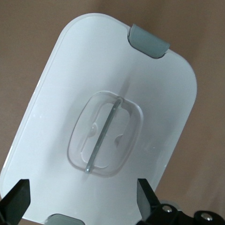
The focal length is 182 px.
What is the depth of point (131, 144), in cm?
28.8
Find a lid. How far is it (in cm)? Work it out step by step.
Position in the image: (61, 107)
Opposite edges: (63, 213), (135, 48)
Apparent size = sqrt((135 - 63)^2 + (213 - 48)^2) = 180 px
Actual size ≈ 27.3 cm
Distance from the camera = focal length * actual size / apparent size = 182 * 27.3 / 180 = 27.6 cm
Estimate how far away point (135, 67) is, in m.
0.27
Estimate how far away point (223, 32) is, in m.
0.45
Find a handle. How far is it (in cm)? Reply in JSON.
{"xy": [103, 134], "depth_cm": 28.0}
